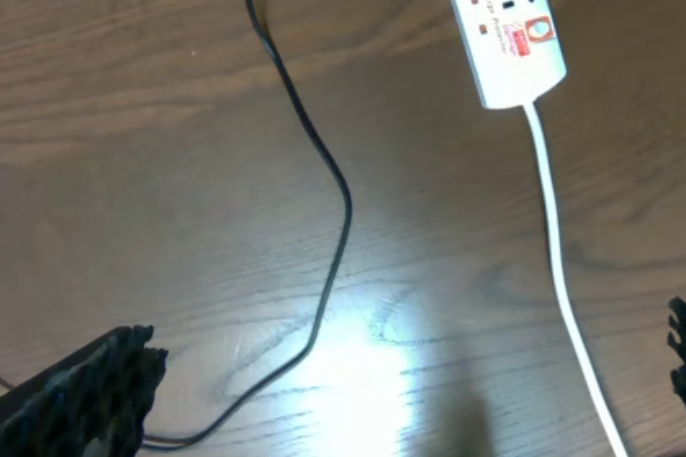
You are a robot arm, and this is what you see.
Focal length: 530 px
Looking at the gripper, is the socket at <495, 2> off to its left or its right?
My answer: right.
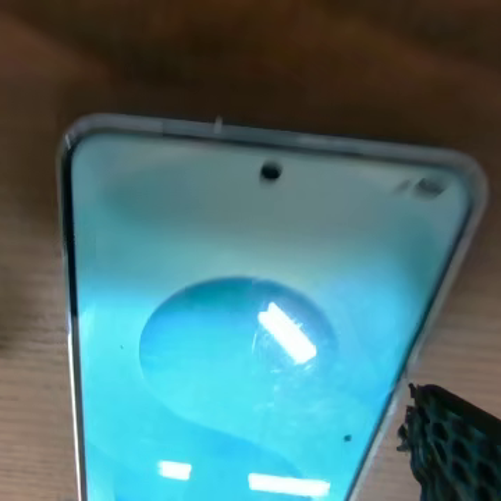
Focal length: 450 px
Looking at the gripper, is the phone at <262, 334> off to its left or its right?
My answer: right.
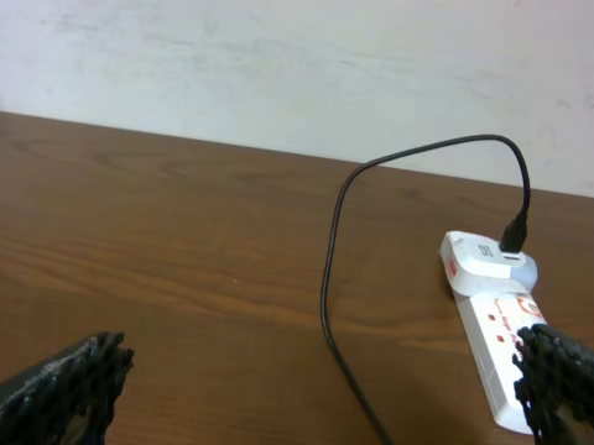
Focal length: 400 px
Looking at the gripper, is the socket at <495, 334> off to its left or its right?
My answer: right.
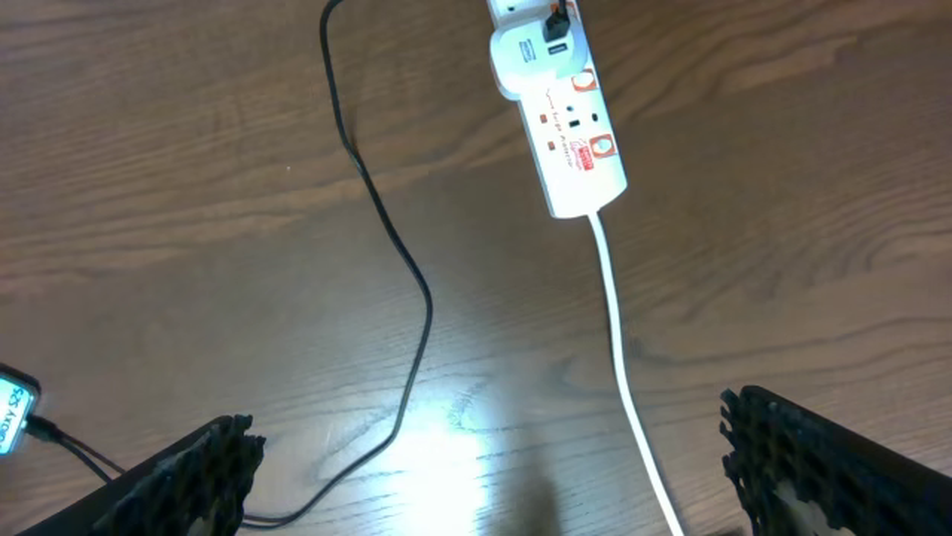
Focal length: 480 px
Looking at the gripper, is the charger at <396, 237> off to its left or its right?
My answer: left.
